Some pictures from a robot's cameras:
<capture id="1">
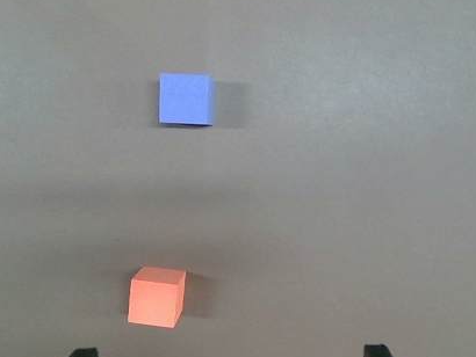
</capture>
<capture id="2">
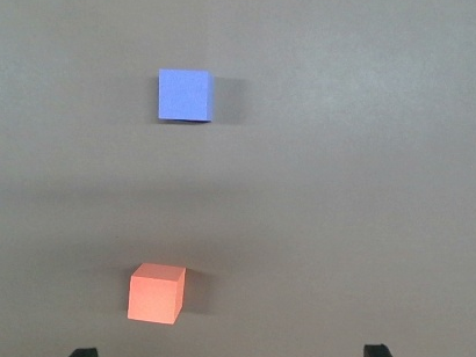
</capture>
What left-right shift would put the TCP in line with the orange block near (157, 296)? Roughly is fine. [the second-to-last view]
Left: 0.12 meters.

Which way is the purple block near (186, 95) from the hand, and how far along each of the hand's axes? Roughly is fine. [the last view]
Left: 0.08 meters, up: 0.13 meters and forward: 0.40 meters.

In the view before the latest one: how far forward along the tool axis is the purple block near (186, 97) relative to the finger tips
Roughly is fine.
Approx. 0.40 meters.

